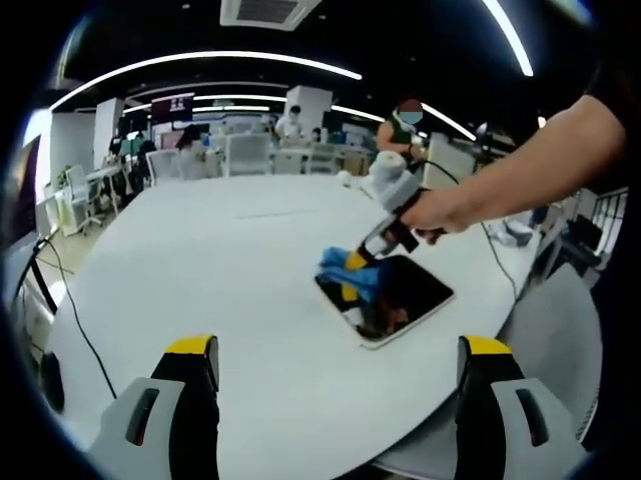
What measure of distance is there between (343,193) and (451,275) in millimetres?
603

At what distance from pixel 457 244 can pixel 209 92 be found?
688.0 centimetres

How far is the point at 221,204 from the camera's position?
616mm

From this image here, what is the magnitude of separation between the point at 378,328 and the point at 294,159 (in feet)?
9.998

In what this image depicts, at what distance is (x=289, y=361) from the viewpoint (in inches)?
8.30

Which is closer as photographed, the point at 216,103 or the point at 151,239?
the point at 151,239

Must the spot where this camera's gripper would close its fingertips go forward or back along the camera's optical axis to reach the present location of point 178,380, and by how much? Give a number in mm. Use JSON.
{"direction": "back", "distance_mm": 70}

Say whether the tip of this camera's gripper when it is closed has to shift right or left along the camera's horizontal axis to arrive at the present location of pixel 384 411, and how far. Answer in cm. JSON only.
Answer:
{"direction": "right", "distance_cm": 5.6}

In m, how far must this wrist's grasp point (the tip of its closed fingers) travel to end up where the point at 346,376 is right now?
0.124

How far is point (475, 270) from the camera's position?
44.9 cm

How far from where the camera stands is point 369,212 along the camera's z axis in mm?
718

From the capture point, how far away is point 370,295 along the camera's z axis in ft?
1.070

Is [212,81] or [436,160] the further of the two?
[212,81]

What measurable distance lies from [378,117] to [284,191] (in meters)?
5.820

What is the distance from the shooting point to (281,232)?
492mm

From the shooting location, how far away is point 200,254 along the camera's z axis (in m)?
0.362

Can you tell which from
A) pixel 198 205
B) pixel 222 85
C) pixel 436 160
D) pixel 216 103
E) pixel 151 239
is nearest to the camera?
pixel 151 239

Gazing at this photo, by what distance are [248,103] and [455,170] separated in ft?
20.197

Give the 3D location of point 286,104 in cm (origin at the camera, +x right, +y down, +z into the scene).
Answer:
(-133.1, -418.1, 523.0)

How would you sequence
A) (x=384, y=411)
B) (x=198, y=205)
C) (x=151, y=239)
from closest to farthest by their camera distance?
(x=384, y=411) → (x=151, y=239) → (x=198, y=205)

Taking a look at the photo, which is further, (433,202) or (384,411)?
(433,202)

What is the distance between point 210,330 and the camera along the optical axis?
0.733 ft

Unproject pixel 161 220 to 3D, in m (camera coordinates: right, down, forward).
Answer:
(-0.491, -0.070, 0.467)

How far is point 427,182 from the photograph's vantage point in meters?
1.254

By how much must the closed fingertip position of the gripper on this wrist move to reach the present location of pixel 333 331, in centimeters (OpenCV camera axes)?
(0.4, 6.2, 13.6)

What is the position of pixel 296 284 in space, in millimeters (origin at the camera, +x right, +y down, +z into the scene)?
(-56, 64, 335)

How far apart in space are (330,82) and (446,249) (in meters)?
5.889
